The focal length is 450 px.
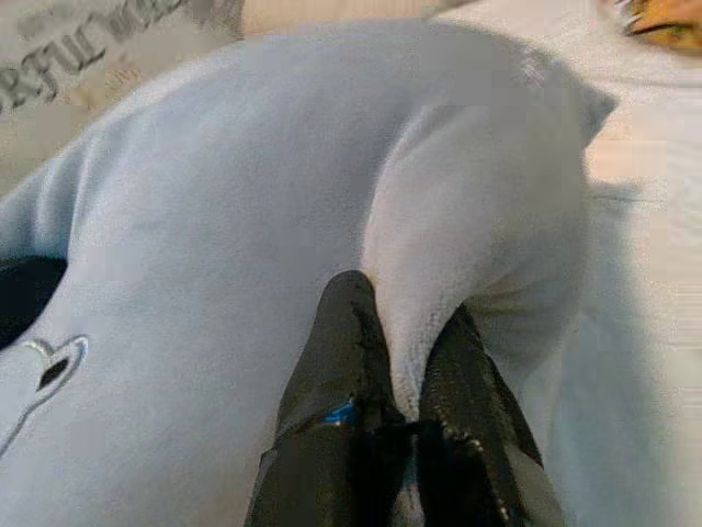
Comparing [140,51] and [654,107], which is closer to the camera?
[654,107]

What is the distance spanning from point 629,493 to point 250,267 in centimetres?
21.6

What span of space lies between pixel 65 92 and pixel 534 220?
841 mm

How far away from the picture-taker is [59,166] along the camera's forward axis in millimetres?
153

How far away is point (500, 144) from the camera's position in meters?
0.10

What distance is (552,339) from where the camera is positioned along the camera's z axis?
11.0cm

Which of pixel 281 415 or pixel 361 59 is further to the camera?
pixel 361 59

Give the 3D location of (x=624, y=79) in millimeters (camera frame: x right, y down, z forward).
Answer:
(288, -189, 463)

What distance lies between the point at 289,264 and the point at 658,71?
1.665 ft

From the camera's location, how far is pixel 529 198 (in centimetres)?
8.9

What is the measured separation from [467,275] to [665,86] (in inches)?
18.90

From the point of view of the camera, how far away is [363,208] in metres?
0.11

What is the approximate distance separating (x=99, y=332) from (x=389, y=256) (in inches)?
2.87

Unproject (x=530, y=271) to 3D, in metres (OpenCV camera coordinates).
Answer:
(0.037, 0.002, 0.090)

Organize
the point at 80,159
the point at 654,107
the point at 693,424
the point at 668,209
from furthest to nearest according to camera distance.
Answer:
the point at 654,107
the point at 668,209
the point at 693,424
the point at 80,159

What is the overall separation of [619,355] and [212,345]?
249mm

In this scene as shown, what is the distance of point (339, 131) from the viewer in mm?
121

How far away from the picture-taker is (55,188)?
0.489 ft

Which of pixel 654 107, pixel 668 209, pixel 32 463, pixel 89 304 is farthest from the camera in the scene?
pixel 654 107

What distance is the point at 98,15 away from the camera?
0.78m

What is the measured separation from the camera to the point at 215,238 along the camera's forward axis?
11.3 cm

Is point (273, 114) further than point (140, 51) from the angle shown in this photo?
No

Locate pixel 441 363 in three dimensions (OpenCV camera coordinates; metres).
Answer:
(0.013, 0.015, 0.065)
